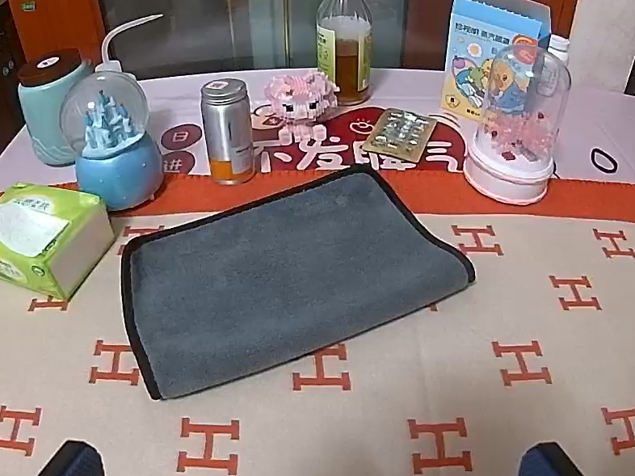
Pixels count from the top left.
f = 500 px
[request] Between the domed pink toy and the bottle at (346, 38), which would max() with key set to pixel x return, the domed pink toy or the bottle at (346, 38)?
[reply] the domed pink toy
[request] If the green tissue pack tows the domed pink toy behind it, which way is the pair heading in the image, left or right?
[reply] left
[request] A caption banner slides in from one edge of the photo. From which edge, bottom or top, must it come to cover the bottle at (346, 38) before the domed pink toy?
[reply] top
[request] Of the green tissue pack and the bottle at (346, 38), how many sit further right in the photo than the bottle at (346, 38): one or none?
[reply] none
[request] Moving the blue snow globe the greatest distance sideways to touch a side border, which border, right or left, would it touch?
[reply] right
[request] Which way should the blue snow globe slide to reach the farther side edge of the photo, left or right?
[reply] right
